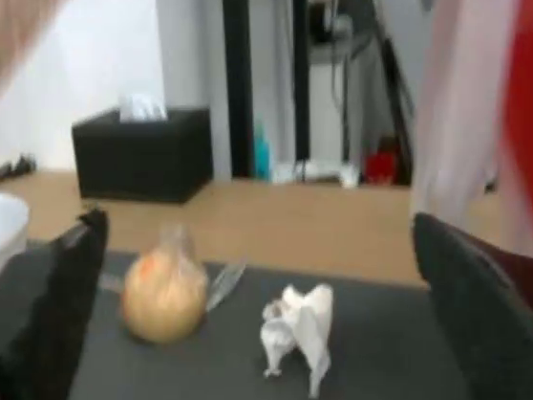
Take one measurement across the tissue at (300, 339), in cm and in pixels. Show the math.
Actual size ≈ 5.5 cm
Opposite edges: (259, 338), (327, 341)
Size in pixels = √((327 - 259)² + (341 - 338)²) = 68 px
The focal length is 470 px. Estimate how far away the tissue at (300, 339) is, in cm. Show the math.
Distance = focal length · actual size / size in pixels = 470 · 5.5 / 68 = 38.0 cm
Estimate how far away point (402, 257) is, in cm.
52.7
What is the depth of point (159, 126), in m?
0.745
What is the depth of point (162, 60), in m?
0.881
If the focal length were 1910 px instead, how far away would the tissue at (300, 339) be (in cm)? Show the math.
Distance = focal length · actual size / size in pixels = 1910 · 5.5 / 68 = 154.5 cm
